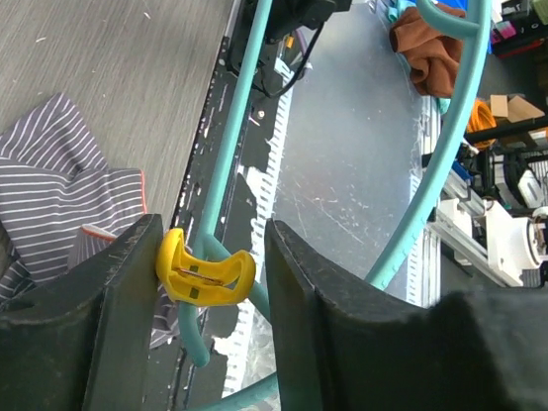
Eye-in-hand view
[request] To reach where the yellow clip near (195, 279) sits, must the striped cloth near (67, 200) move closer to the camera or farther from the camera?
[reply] closer
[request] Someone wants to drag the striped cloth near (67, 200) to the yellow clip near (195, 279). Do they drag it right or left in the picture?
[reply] right
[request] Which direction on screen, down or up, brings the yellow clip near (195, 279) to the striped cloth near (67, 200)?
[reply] up
